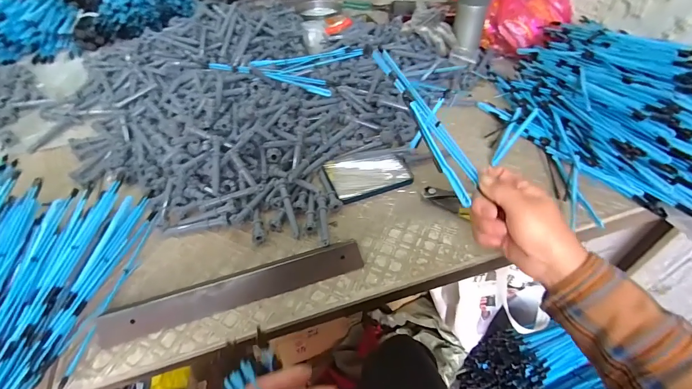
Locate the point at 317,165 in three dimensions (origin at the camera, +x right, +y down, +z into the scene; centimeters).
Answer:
(-4.7, -4.9, 57.3)

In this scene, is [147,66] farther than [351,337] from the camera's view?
No

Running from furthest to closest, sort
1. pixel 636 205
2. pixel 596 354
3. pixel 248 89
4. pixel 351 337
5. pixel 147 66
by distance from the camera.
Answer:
pixel 351 337 > pixel 147 66 > pixel 248 89 > pixel 636 205 > pixel 596 354

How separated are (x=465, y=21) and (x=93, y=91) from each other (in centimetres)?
81.7

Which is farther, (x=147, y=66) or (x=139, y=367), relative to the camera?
(x=147, y=66)

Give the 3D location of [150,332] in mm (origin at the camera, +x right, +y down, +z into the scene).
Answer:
(-230, 163, 402)

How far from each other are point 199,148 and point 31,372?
13.17 inches

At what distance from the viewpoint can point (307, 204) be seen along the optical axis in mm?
513

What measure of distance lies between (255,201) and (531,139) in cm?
47.8

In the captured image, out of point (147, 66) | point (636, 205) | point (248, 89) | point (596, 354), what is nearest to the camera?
point (596, 354)

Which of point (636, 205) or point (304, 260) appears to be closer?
point (304, 260)

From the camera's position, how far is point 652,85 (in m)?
0.53

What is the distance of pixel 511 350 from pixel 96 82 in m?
1.06

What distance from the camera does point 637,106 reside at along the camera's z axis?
0.49 m

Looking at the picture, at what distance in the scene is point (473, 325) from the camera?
83.2 centimetres

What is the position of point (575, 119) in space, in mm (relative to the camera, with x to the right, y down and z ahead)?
(370, -121, 553)

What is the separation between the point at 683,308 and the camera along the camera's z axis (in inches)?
26.57

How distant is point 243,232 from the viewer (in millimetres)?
502

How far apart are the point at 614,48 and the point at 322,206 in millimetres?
570

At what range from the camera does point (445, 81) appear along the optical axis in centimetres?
73.9

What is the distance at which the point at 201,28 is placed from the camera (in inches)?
29.87

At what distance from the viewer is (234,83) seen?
671 mm

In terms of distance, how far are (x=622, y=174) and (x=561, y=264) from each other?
0.30 meters
